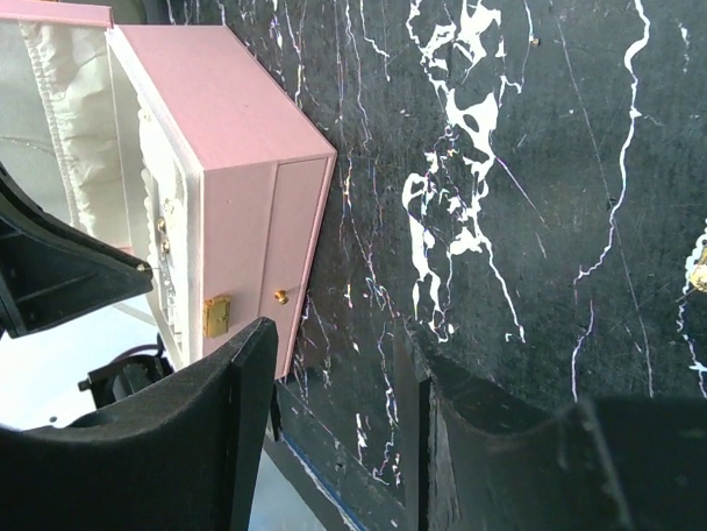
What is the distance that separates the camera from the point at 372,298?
11.47 inches

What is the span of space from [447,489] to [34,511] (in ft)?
0.154

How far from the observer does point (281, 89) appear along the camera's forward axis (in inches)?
12.81

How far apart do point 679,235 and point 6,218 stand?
1.061 ft

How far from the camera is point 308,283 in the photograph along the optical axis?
361 mm

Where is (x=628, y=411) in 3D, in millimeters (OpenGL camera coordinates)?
(18, -10, -33)

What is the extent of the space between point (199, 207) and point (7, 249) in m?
0.128

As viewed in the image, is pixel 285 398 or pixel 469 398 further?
pixel 285 398

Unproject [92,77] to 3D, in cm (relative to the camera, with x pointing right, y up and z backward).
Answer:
(-19.1, 13.7, -36.8)

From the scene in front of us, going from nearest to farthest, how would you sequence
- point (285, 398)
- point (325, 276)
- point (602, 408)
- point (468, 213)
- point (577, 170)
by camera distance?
point (602, 408) → point (577, 170) → point (468, 213) → point (325, 276) → point (285, 398)

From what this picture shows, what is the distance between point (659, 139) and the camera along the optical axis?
0.140 meters

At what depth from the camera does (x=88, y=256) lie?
320 millimetres

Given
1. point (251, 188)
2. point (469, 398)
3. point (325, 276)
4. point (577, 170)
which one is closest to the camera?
point (469, 398)

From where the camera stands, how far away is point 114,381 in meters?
0.505

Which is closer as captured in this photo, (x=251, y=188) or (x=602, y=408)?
(x=602, y=408)

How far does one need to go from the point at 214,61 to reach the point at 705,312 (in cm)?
30.7

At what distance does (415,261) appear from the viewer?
24.9 cm

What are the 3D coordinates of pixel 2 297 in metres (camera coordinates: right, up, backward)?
(-0.205, -0.019, -0.294)

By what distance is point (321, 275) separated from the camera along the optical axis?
341mm

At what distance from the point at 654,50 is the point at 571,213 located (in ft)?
0.176

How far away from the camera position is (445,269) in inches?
9.09

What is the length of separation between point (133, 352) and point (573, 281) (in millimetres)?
491
